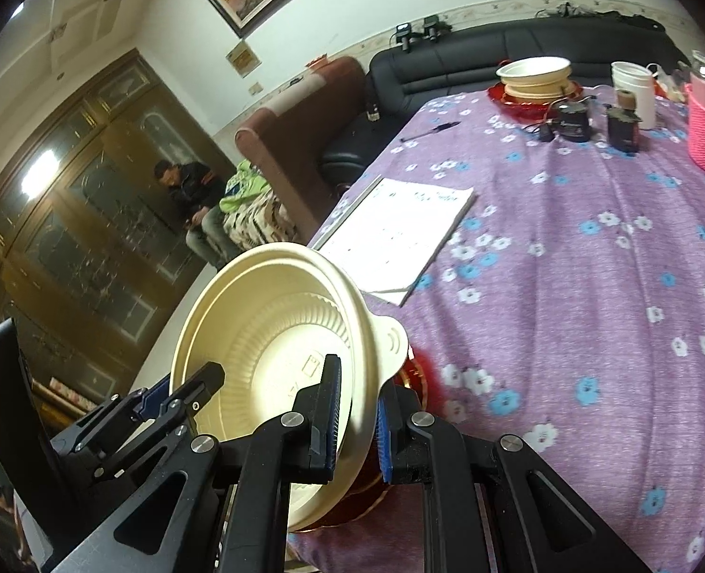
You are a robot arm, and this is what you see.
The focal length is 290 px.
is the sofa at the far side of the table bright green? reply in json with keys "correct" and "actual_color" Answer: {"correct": false, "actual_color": "black"}
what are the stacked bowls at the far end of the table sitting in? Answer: a red dish
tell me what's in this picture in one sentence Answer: a gripper holds a cream plastic bowl at the edge of a table with a purple flowered cloth, with a notebook, more bowls and small dark bottles on it, while a person sits in the background near a big door.
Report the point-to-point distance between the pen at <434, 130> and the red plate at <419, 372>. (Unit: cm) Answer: 49.3 cm
